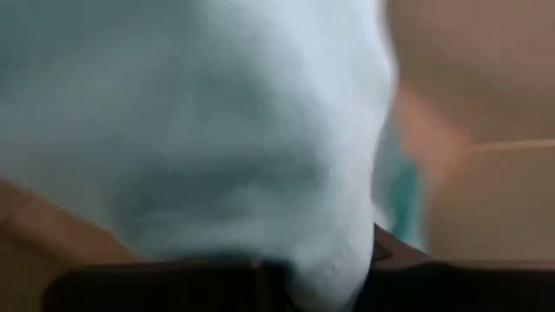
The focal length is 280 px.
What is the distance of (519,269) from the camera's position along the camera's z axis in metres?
0.036

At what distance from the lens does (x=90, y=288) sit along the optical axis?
36 millimetres

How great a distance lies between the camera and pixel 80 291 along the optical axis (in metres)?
0.036

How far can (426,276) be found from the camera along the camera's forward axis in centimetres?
4.1

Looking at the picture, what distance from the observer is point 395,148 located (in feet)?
0.846

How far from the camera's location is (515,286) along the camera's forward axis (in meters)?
0.037

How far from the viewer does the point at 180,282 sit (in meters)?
0.036

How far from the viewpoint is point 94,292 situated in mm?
36

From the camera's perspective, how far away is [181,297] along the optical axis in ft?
0.120
